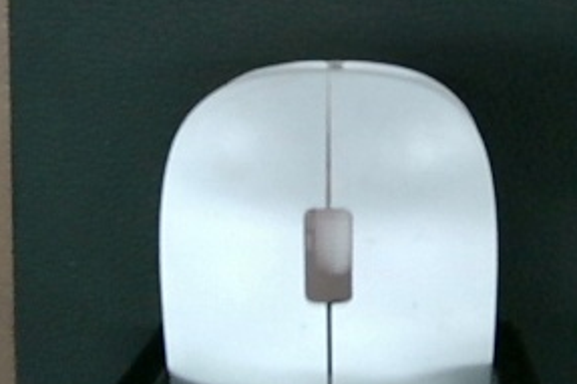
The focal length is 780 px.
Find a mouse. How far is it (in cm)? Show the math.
Position in the image: (328, 196)
Opposite edges: (163, 313), (495, 313)
Apparent size = 495 − 163 = 332 px
True size ≈ 5.5 cm
Depth = focal length × true size ÷ apparent size = 780 × 5.5 ÷ 332 = 12.9 cm
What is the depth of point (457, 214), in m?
0.127
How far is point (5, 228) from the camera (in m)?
0.166
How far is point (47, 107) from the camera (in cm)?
16.2
